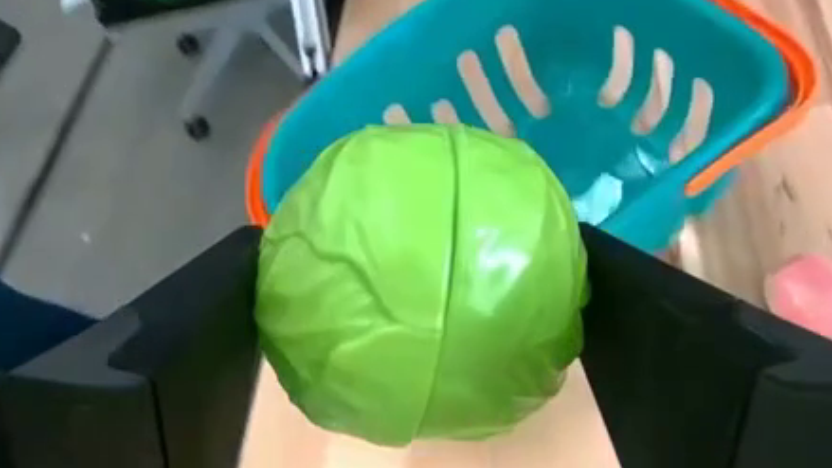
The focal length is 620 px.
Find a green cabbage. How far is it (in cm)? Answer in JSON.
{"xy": [421, 277], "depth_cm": 8.2}
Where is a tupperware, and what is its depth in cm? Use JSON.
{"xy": [730, 31], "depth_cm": 26.1}
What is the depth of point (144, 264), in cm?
167.7
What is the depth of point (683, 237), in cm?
30.6
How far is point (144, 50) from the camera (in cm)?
225.5
